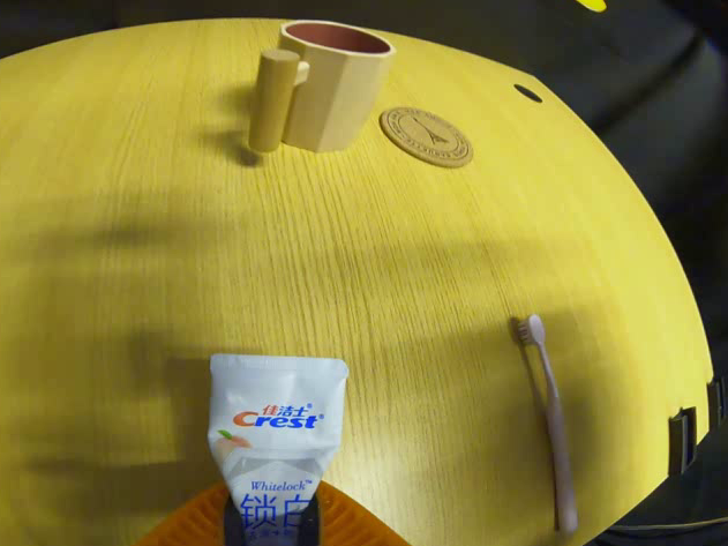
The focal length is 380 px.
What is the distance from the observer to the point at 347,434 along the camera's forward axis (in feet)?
0.576

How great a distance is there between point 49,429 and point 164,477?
7.0cm

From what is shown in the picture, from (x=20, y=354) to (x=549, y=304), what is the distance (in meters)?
0.367

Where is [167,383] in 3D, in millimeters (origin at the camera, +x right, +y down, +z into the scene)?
(-96, 62, 157)

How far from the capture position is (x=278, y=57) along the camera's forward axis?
0.168m

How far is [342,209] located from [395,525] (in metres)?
0.224

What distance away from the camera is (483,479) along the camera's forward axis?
0.613 feet

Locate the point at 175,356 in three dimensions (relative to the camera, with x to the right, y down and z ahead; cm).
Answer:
(-9.5, 4.7, 16.5)

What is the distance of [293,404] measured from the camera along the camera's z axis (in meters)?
0.114

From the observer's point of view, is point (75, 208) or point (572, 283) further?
point (572, 283)

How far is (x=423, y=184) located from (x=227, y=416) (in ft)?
0.804

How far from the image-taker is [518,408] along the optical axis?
218mm

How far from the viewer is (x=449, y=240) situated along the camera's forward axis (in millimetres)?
265

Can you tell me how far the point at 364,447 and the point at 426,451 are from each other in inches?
1.53

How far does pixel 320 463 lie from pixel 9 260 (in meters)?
0.231

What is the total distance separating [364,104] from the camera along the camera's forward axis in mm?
240

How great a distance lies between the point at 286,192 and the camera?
0.791 ft

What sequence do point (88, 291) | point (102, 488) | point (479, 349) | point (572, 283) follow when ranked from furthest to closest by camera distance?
point (572, 283) > point (479, 349) > point (88, 291) > point (102, 488)

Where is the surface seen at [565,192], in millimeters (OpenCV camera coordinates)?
(239, -112, 375)

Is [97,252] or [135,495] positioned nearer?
[135,495]

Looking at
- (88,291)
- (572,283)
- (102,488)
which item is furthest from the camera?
(572,283)

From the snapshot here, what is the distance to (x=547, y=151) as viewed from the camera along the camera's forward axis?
41.5 centimetres

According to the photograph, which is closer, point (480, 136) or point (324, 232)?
point (324, 232)
